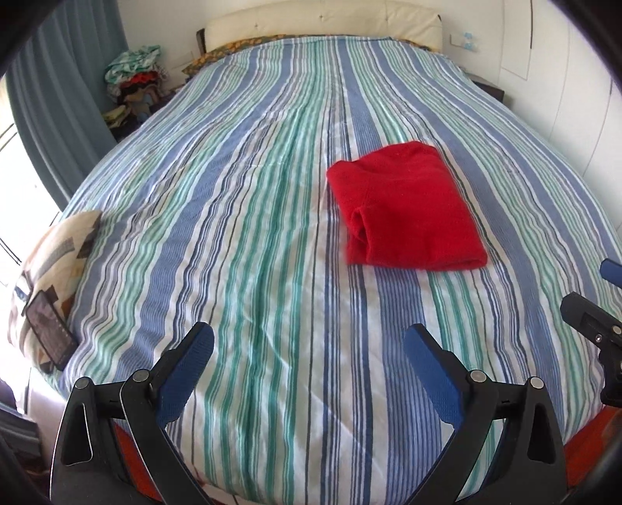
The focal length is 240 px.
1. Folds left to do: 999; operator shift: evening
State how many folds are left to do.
There are 999 folds left to do.
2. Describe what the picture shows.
A folded red cloth lies on a bed with a blue, green and white striped cover, with black gripper fingers with blue pads in the foreground.
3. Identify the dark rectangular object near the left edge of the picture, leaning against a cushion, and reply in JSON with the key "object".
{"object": "smartphone"}
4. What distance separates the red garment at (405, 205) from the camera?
about 28.2 centimeters
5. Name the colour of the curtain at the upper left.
Greyish blue
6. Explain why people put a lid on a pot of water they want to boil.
A lid keeps the heat in, so the water boils sooner.
